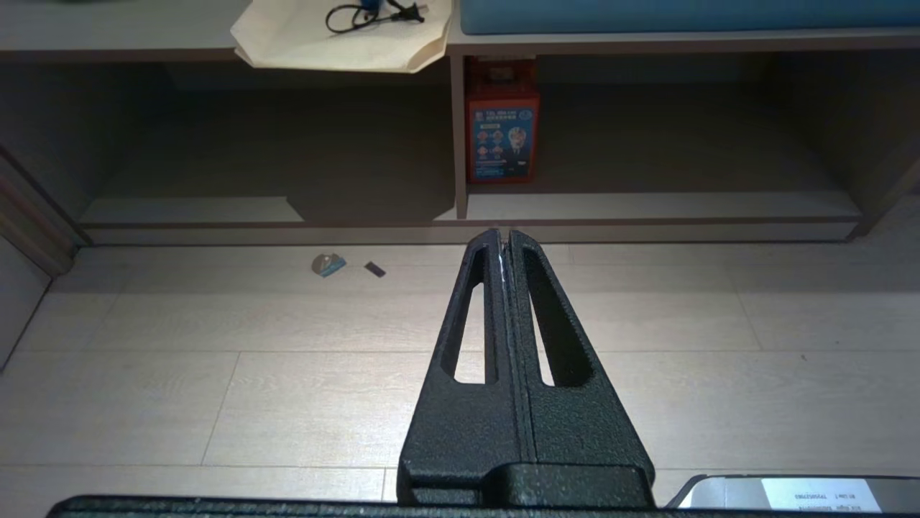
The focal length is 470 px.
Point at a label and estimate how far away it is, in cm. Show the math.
Position in the image: (829, 495)
Edges: (766, 494), (873, 495)
Span in pixels = √((873 - 766)² + (495 - 494)²) = 107 px
Real span ≈ 9.9 cm
Depth = focal length · real span / span in pixels = 470 · 9.9 / 107 = 43.5 cm
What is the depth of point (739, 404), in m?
0.75
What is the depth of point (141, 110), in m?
1.13
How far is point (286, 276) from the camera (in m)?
0.94
